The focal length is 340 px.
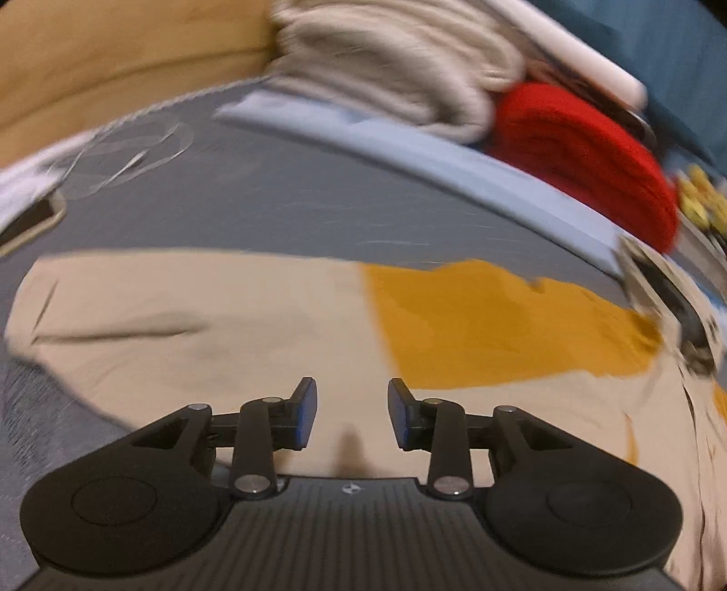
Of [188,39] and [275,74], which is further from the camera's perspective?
[275,74]

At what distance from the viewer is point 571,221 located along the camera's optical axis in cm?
49.6

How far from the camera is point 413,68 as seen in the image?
56.3 centimetres

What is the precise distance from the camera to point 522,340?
27.0 centimetres

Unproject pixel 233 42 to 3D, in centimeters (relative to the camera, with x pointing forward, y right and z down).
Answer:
(58.0, -28.6, -61.8)

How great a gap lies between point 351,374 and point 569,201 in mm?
558

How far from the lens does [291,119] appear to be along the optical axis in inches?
19.83

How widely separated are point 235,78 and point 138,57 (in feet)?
0.970

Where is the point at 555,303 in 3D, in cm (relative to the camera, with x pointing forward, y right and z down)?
(29.9, 20.3, -0.1)

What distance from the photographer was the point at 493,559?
3.9 centimetres

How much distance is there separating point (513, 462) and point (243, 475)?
0.198 ft

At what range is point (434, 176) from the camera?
0.491 metres

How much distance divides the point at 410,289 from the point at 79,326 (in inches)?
10.77

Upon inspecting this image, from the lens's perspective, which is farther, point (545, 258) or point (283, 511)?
point (545, 258)

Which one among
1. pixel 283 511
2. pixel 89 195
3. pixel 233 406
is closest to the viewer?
pixel 283 511

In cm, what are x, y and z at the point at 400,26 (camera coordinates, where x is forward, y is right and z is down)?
(51.5, 9.5, -57.2)

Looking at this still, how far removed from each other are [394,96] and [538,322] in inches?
22.37

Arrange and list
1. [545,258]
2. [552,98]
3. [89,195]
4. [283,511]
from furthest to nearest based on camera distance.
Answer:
[552,98], [545,258], [89,195], [283,511]

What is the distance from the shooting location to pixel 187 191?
338 mm

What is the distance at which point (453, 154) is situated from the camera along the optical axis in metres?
0.511

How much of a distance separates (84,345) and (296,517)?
8.99 inches

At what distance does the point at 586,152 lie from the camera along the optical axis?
0.532 meters
